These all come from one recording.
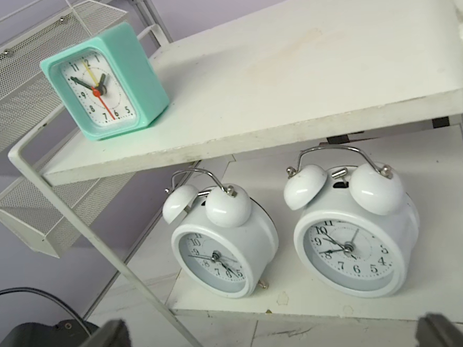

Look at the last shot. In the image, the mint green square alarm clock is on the left.
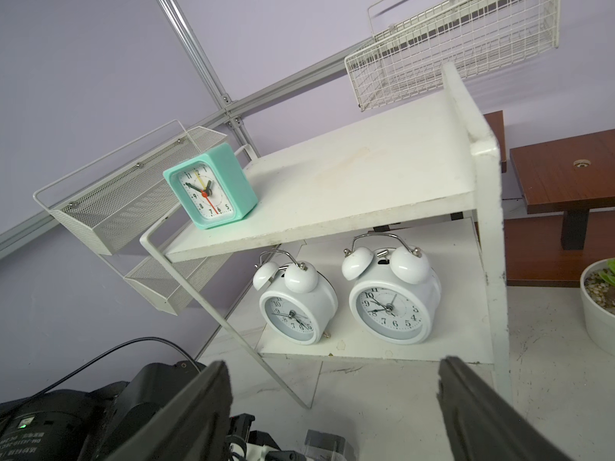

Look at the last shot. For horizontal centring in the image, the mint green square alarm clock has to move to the right.
